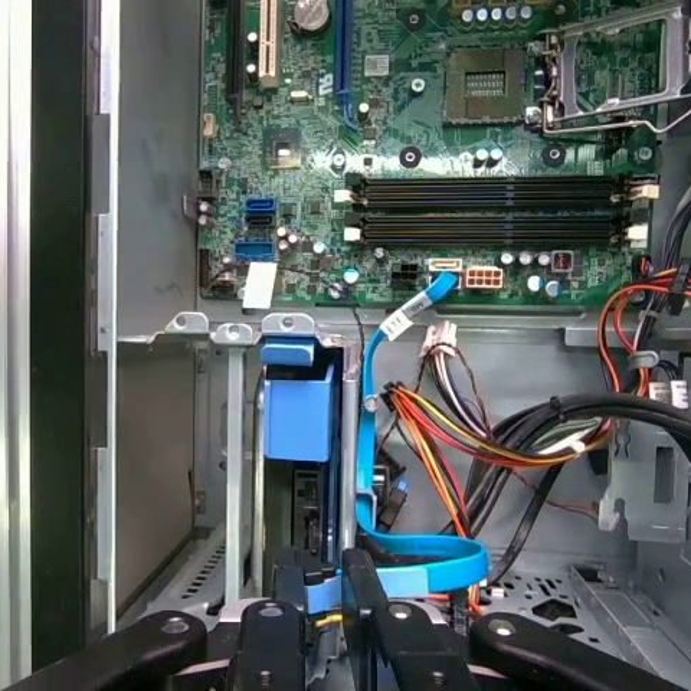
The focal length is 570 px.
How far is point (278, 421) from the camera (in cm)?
18.6
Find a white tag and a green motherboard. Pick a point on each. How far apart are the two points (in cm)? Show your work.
White tag: pixel (261, 277), depth ≈ 27.1 cm
Green motherboard: pixel (408, 101), depth ≈ 31.1 cm
Gap in the image plane ≈ 12.9 cm
Depth gap = 31.1 − 27.1 = 4.0 cm
Distance = √(gap in the image plane² + depth gap²) = √(12.9² + 4.0²) = 13.5 cm
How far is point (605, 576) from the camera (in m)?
0.311
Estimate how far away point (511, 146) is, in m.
0.302
